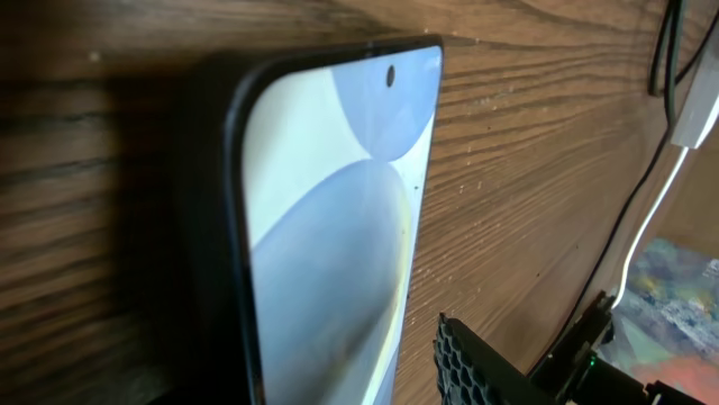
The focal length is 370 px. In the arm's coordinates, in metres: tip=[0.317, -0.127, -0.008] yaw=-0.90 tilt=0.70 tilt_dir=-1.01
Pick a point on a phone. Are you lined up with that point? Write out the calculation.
Phone: at (303, 138)
Going straight down, the gripper lands at: (322, 298)
Offset right in the picture: about -0.011 m
Offset up in the picture: about 0.055 m
Picture right, in the arm's axes = (cos(yaw), sin(yaw)) = (cos(-0.90), sin(-0.90)) = (0.622, -0.783)
Picture up, in the arm's axes = (-sin(yaw), cos(yaw)) = (0.783, 0.622)
Move = offset right * picture right + offset up * picture up = -0.011 * (0.622, -0.783) + 0.055 * (0.783, 0.622) = (0.036, 0.043) m
Target = tip + move = (0.317, -0.127) + (0.036, 0.043) = (0.353, -0.084) m
Distance to move = sqrt(0.036^2 + 0.043^2) = 0.056 m
Lined up (within 0.02 m)? 0.056 >= 0.02, so no
